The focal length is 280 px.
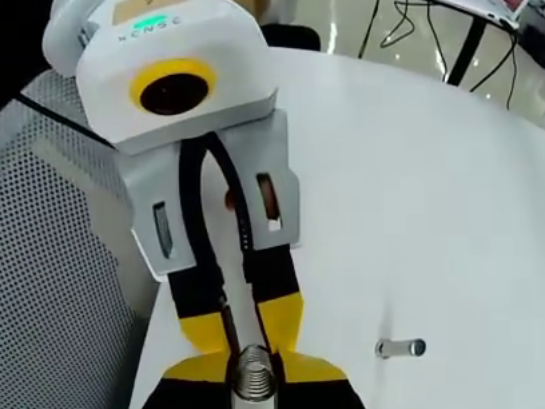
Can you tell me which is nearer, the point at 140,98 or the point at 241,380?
the point at 140,98

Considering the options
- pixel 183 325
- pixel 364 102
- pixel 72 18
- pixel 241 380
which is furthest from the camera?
pixel 364 102

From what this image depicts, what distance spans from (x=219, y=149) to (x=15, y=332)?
175 millimetres

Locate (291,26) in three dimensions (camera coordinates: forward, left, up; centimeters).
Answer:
(74.3, -7.2, 54.8)

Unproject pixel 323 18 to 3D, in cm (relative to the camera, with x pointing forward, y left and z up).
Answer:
(181.1, -42.6, 143.5)

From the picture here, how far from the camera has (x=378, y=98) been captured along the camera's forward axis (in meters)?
0.333

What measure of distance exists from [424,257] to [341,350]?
0.369ft

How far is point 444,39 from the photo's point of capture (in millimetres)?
1743

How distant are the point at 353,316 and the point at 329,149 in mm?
166

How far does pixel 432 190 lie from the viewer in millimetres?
264

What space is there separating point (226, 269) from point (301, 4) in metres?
2.413

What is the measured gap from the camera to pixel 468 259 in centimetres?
22.6

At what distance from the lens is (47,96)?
5.09 inches

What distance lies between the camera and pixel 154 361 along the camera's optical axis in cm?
18.4

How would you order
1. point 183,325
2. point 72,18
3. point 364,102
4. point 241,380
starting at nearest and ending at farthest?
point 72,18
point 241,380
point 183,325
point 364,102

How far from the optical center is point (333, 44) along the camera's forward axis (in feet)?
5.489

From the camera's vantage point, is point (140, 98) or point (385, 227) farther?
point (385, 227)

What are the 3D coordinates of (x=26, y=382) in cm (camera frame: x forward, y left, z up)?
(10.7, 16.7, -11.9)

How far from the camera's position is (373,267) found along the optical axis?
8.83 inches

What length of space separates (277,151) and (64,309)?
0.596 feet

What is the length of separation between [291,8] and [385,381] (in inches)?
92.28

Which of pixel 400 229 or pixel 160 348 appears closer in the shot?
pixel 160 348

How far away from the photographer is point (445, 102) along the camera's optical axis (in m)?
0.341
